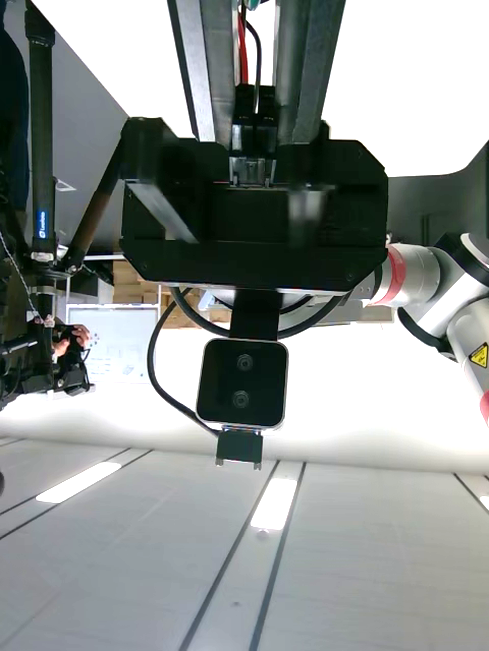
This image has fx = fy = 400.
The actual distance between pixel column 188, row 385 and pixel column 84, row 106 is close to 4.09 meters.
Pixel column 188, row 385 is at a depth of 5.68 meters.
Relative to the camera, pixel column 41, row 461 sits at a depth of 5.64 meters.
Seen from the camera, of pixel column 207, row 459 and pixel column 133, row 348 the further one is pixel column 207, row 459.
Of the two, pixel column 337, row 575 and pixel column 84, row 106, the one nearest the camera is pixel column 84, row 106.
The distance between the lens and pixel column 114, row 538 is 3.68 meters.
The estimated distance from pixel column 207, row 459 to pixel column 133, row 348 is 1.98 meters.
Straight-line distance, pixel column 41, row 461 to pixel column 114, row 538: 2.60 meters.
